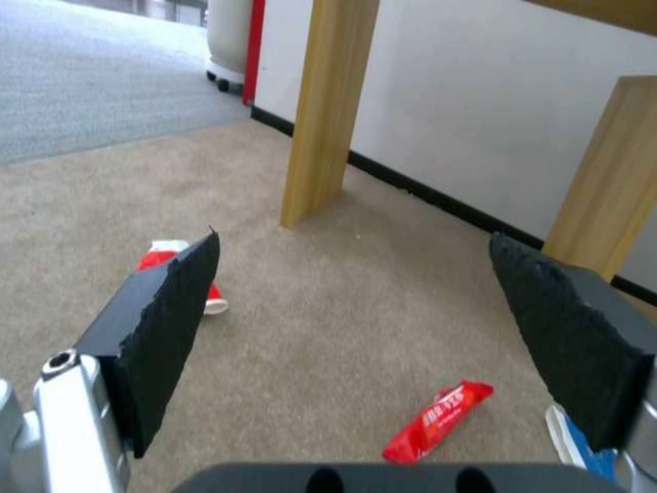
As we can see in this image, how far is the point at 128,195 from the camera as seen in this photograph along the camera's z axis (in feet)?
2.652

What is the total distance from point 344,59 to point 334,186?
1.091 feet

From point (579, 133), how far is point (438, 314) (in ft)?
2.620

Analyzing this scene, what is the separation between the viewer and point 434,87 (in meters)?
1.270

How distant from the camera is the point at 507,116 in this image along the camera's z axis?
1193mm

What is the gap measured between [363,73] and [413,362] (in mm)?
735

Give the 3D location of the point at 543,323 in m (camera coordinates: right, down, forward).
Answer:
(0.062, 0.017, 0.095)

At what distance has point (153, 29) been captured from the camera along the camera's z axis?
2.839 m

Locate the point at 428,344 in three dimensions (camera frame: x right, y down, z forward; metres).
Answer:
(0.210, 0.152, 0.694)

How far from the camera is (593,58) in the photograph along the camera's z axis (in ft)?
3.488

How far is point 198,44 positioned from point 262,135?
6.276 ft

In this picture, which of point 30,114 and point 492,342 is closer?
point 492,342

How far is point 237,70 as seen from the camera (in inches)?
72.14

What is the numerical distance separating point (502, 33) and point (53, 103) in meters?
1.543

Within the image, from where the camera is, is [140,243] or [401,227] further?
[401,227]

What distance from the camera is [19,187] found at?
71.9 centimetres

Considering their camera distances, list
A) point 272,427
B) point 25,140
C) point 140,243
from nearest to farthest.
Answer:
point 272,427 < point 140,243 < point 25,140

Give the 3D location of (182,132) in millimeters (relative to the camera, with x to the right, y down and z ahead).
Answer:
(-537, -316, 1217)

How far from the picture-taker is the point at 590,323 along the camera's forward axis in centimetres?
7.9

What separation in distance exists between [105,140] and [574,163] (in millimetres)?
1547

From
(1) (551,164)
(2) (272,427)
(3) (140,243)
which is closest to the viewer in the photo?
(2) (272,427)

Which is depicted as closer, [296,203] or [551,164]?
[296,203]

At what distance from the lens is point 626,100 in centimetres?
74.4
